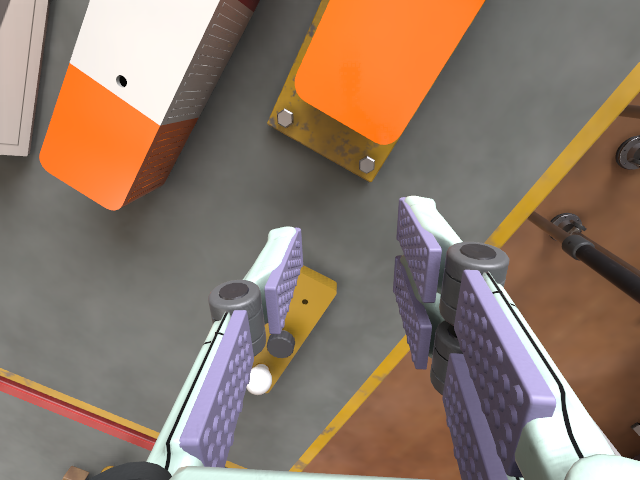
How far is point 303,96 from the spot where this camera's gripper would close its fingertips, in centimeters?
8.9

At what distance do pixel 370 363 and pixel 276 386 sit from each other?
0.108m

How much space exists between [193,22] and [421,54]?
12.1cm

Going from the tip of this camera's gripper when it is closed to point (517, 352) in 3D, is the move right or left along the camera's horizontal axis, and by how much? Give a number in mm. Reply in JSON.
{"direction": "right", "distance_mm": 22}

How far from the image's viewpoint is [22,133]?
0.864 ft

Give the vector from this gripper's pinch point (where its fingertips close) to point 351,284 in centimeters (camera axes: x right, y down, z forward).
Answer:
(1.8, 3.0, 17.8)

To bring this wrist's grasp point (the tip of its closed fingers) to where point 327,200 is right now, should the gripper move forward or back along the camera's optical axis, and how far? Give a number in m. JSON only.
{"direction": "forward", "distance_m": 0.147}

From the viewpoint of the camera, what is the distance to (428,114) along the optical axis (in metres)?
0.243

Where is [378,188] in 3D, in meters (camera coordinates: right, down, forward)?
(0.047, -0.041, 0.269)

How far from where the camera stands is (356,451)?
165.9 cm

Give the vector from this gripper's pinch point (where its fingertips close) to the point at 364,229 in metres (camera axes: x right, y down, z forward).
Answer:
(0.027, -0.019, 0.155)

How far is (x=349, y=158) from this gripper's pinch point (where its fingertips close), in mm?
143

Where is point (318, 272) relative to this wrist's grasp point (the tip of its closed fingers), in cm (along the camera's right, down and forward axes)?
(-1.2, 1.9, 17.6)

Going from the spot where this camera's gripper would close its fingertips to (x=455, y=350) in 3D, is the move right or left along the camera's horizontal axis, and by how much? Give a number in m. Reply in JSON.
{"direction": "right", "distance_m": 0.026}

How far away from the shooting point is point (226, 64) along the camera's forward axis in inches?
9.45

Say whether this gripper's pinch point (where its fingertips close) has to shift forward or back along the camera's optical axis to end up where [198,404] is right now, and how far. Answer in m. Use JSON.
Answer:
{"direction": "back", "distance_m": 0.066}

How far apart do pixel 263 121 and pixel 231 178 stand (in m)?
0.053

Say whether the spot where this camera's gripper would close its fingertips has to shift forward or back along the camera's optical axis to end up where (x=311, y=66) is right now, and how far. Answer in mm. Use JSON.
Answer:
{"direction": "forward", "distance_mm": 28}

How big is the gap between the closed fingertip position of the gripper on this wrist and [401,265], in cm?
2.3

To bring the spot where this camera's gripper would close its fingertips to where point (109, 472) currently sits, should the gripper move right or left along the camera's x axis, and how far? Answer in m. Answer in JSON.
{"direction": "left", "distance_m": 0.041}
